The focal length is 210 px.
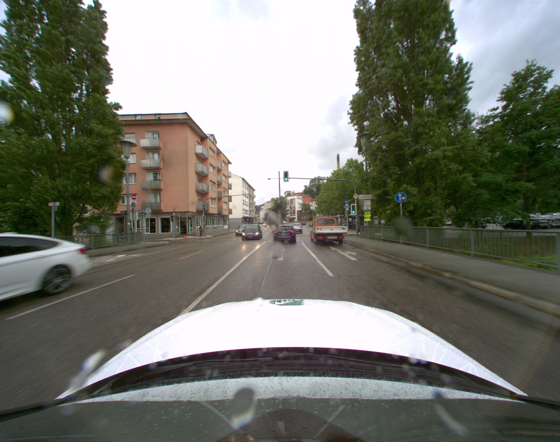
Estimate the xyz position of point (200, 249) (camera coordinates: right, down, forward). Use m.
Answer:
(-5.27, 1.87, 13.18)

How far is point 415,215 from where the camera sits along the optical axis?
54.0 ft

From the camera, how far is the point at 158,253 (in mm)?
12319

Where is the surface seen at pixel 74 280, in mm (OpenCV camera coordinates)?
(-5354, 1532, 5363)

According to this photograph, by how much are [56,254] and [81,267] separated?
73 centimetres

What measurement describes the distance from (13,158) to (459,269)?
2706 centimetres

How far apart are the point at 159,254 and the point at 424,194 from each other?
66.8 feet

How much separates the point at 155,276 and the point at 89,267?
1646mm

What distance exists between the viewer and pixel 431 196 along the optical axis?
16.5 meters

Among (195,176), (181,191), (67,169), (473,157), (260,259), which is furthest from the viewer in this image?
(195,176)

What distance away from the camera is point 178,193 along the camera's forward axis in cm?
2940

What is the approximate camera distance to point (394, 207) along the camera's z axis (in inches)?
641

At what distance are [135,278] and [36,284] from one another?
201cm

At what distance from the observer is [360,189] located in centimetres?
3442

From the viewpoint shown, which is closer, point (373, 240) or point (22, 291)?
point (22, 291)

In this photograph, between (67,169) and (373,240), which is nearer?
(373,240)

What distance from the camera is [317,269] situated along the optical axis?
6616 mm

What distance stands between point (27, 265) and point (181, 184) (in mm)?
27183

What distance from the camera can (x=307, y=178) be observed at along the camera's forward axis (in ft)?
66.5

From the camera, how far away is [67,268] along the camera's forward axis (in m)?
5.17

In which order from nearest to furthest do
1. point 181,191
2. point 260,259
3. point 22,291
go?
point 22,291
point 260,259
point 181,191

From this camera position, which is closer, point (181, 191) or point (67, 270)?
point (67, 270)

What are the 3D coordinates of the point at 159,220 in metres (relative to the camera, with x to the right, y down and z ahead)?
(-17.75, 0.06, 29.93)
